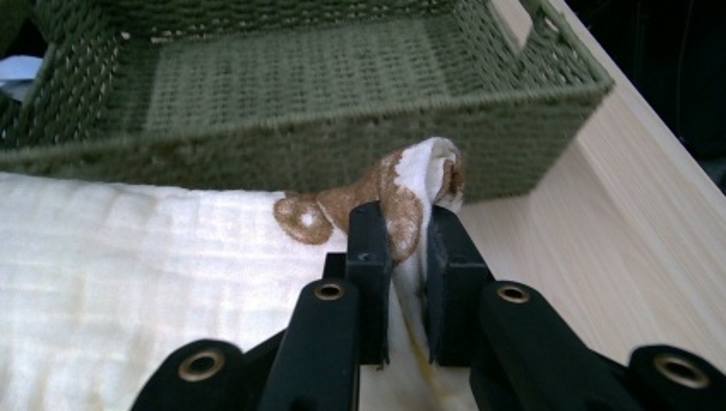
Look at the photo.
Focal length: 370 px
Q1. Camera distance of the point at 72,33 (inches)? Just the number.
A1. 12.8

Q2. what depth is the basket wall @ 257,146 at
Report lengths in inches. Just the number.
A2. 8.1

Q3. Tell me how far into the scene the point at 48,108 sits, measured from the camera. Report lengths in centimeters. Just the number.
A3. 28.6

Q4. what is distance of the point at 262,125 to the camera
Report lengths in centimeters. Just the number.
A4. 19.4

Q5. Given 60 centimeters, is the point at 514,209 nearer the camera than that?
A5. Yes.

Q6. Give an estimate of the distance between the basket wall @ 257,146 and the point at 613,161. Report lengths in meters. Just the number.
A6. 0.312

